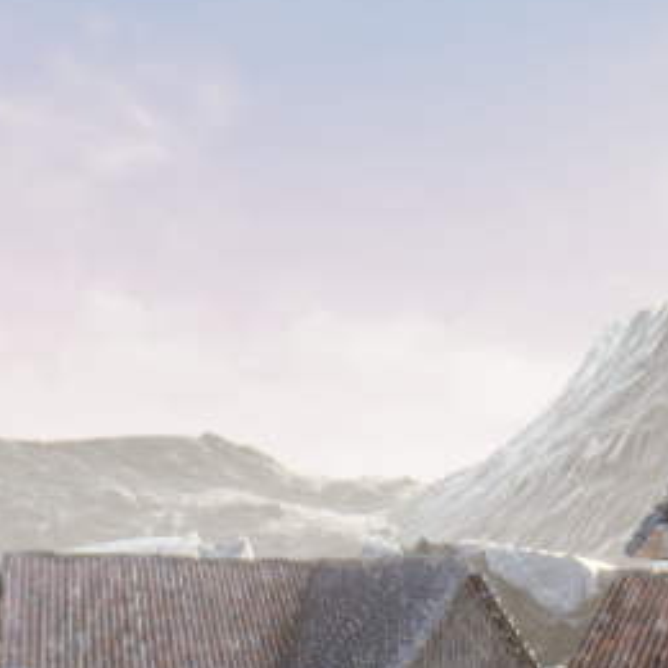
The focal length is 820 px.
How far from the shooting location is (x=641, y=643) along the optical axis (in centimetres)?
1352

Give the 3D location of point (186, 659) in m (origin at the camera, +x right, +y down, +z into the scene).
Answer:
(-3.14, 6.94, 20.29)

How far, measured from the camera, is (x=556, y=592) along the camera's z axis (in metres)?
35.2

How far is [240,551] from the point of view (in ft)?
136

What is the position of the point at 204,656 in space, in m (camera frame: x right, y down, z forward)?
(-2.78, 6.97, 20.51)

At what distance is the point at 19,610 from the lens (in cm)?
1984

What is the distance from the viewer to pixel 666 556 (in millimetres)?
6952

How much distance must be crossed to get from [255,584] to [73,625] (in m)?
4.68

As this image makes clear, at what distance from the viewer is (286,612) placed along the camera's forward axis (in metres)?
22.4

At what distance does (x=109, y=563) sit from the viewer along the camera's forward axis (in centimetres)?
2170

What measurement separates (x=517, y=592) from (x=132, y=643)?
66.5ft

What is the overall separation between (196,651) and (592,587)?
2017 cm

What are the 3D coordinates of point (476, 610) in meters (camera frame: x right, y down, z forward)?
(3.08, 5.52, 18.22)

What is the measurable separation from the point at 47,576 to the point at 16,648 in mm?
2002

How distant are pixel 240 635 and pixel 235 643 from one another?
29 centimetres

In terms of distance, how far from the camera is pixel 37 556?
21160 millimetres

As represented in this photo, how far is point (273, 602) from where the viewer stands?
74.1 ft
